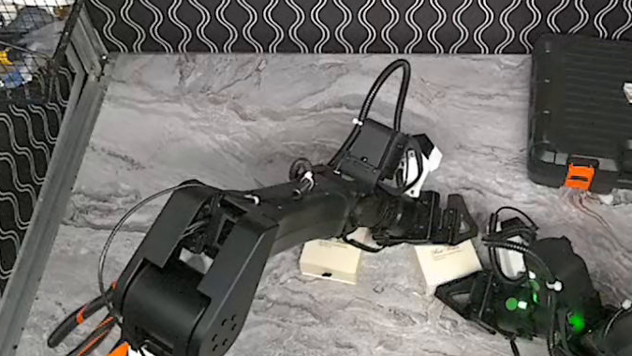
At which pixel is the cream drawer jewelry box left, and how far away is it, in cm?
(320, 258), 95.5 cm
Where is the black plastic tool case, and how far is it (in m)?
(605, 116), 1.065 m
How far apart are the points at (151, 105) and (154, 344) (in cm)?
66.8
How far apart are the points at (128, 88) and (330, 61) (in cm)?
34.8
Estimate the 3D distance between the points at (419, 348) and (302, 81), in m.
0.506
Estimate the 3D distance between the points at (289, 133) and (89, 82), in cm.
42.2
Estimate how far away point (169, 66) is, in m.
1.223
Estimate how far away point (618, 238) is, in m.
1.012
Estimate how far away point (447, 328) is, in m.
0.919
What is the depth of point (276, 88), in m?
1.194
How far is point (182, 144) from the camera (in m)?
1.120
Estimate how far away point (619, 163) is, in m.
1.015
